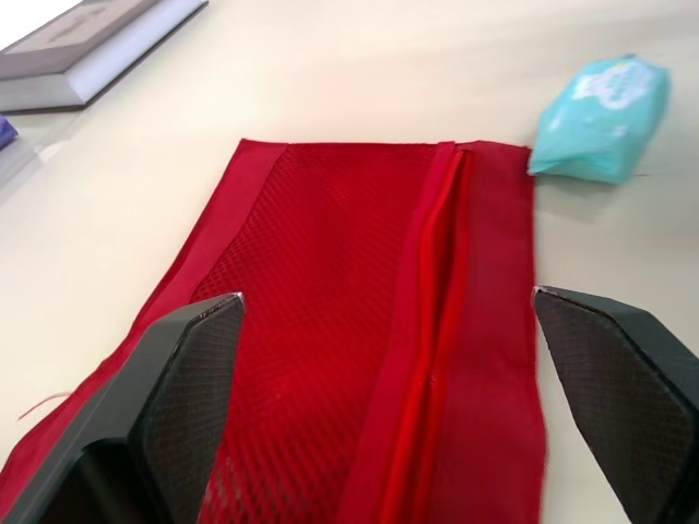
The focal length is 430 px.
[INFO] measured depth of the point at column 295, row 455: 137 millimetres
[INFO] the point at column 306, row 212 depth estimate: 219 millimetres
[INFO] the point at column 567, row 236 depth value: 183 millimetres
[INFO] the point at column 561, row 201 camera depth: 196 millimetres
[INFO] viewer distance to the point at column 434, row 501: 121 millimetres
[INFO] the point at column 179, row 289 depth (from camera): 202 millimetres
